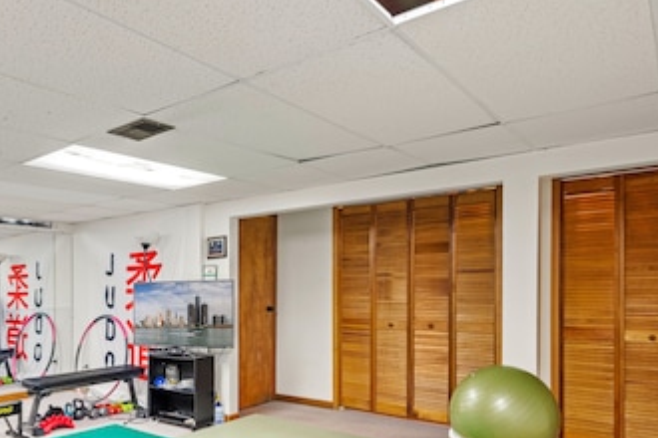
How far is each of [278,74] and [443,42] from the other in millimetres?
753

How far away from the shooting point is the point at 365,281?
19.9 ft

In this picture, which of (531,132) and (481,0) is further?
(531,132)

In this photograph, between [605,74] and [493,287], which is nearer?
[605,74]

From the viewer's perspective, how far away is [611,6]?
7.29 ft

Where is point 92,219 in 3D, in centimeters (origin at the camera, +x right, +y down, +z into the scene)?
(-354, 3, 708)

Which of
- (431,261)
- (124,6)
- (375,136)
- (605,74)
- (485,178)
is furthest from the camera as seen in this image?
(431,261)

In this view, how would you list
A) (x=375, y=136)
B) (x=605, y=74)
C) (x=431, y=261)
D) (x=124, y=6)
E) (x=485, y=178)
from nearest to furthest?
(x=124, y=6) < (x=605, y=74) < (x=375, y=136) < (x=485, y=178) < (x=431, y=261)

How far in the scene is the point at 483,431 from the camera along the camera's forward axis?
10.2 feet

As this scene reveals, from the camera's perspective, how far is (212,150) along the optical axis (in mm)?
3793

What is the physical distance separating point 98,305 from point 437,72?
6.10m

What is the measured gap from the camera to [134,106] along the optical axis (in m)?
2.84

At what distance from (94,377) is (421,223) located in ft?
13.1

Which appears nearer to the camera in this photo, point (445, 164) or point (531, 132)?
point (531, 132)

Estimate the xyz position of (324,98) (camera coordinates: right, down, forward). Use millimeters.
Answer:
(-56, -636, 2918)

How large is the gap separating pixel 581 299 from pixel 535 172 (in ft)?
3.92

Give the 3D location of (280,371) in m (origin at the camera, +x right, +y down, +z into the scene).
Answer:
(-0.68, 2.10, 6.54)

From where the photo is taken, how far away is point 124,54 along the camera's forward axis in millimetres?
2240

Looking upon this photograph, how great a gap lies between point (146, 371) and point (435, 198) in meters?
3.92

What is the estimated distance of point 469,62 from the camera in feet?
8.63

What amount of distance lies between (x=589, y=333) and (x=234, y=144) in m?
3.40

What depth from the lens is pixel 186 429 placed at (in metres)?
4.88

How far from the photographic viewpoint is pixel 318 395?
6183mm
